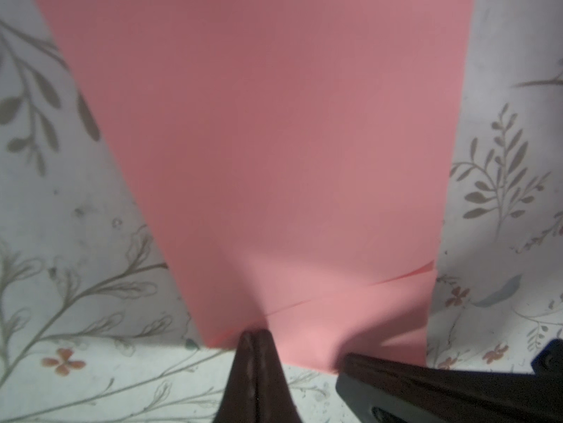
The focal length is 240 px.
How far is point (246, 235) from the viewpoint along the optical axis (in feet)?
0.252

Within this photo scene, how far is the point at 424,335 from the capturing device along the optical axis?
4.95 inches

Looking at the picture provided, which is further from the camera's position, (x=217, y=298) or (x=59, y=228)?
(x=217, y=298)

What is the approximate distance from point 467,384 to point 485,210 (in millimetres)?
63

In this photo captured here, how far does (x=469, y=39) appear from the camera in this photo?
0.075m

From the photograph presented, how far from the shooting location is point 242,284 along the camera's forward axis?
83 mm

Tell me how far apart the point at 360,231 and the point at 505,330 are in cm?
12.7

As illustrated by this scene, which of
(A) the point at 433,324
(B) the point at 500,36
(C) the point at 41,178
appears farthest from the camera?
(A) the point at 433,324

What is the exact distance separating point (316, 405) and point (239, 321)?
75 millimetres

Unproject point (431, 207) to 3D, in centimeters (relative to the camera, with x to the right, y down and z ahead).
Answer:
(5.7, -0.1, 9.6)

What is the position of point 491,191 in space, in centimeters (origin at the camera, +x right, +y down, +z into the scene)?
(8.2, -0.8, 10.3)

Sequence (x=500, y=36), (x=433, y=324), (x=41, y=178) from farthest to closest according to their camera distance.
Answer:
(x=433, y=324) > (x=500, y=36) > (x=41, y=178)

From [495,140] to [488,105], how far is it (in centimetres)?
1.4

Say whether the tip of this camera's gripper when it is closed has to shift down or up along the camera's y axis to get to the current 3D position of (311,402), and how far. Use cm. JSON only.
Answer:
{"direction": "down", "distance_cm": 4.1}

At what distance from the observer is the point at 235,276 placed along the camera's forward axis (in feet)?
0.267

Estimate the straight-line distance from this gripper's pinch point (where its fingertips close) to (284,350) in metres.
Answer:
0.015

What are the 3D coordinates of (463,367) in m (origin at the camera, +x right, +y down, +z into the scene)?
(0.107, 0.086, 0.152)

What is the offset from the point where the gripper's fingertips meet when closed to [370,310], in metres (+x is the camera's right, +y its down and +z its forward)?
(0.049, -0.010, 0.013)

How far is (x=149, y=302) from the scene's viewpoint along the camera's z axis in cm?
7.6

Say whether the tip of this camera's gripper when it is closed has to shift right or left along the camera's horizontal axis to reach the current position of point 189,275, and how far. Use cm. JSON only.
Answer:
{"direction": "left", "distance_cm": 2.0}

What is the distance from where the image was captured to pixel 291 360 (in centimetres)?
10.5

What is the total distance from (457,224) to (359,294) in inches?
1.90

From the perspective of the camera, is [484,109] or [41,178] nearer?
[41,178]

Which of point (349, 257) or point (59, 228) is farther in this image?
point (349, 257)

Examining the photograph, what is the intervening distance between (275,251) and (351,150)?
0.130 feet

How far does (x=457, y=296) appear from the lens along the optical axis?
0.405 ft

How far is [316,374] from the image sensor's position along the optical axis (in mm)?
116
